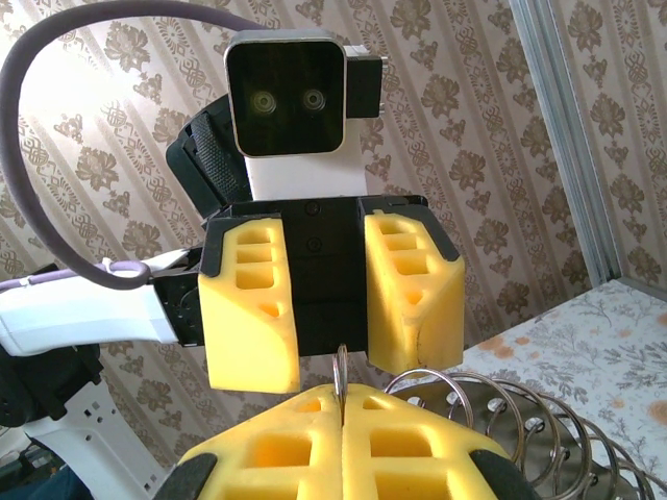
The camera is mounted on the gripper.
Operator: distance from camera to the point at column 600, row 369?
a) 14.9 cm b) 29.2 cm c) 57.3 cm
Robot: c) 57.3 cm
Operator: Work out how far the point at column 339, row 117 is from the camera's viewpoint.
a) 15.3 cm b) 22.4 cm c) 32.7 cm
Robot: a) 15.3 cm
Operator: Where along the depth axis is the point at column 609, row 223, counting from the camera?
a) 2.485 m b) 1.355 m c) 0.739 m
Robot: c) 0.739 m
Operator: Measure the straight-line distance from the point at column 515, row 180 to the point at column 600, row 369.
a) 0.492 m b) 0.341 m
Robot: b) 0.341 m
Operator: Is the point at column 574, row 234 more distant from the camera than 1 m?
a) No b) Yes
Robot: a) No
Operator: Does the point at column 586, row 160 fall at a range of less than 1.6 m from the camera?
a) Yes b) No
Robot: a) Yes
